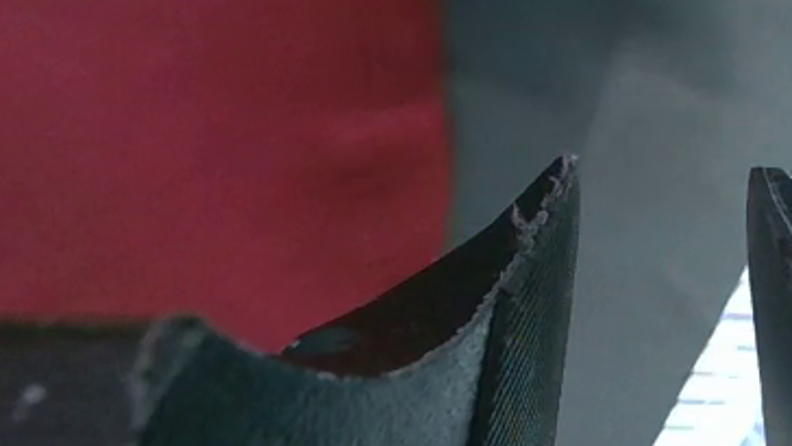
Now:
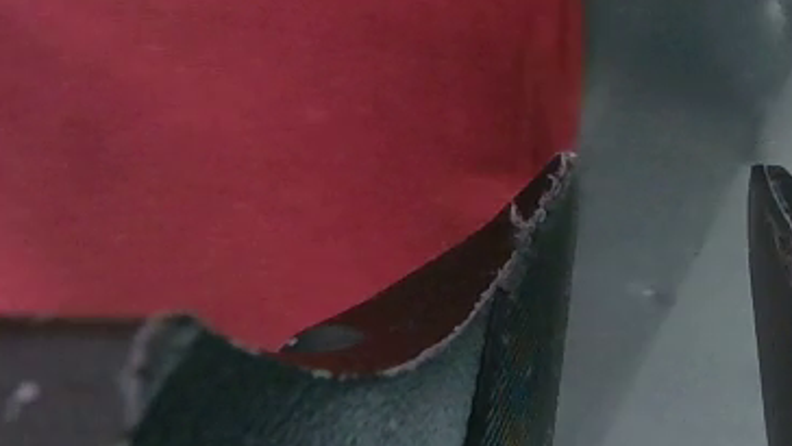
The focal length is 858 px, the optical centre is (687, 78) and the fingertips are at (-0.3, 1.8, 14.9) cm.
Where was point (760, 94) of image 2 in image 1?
out of view
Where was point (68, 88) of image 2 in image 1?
out of view
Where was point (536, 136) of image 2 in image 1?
[406, 63]
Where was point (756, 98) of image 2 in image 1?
out of view
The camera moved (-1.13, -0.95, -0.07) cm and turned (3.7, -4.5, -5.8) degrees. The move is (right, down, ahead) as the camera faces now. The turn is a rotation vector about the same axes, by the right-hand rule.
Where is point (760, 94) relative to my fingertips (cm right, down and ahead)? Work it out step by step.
Same point in image 1: out of view, so can't triangulate
Estimated depth ≈ 15.4 cm
Right of the camera = (x − centre x) × depth / focal length = (760 − 687) × 15.4 / 858 = 1.3 cm
Down from the camera = (y − centre y) × depth / focal length = (94 − 78) × 15.4 / 858 = 0.3 cm
From the fingertips = (right, down, depth) − fingertips = (1.3, 0.3, 15.4) − (-0.3, 1.8, 14.9) = (1.6, -1.5, 0.5) cm
Is that point where the fingertips would close? maybe
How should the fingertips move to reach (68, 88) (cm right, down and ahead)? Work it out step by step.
Same point in image 1: out of view, so can't triangulate
Estimated depth ≈ 14.2 cm
Right of the camera ≈ -10.4 cm
Down from the camera ≈ 0.2 cm
From the fingertips = (right, down, depth) − fingertips = (-10.4, 0.2, 14.2) − (-0.3, 1.8, 14.9) = (-10.1, -1.6, -0.7) cm
Is that point where the fingertips would close? no
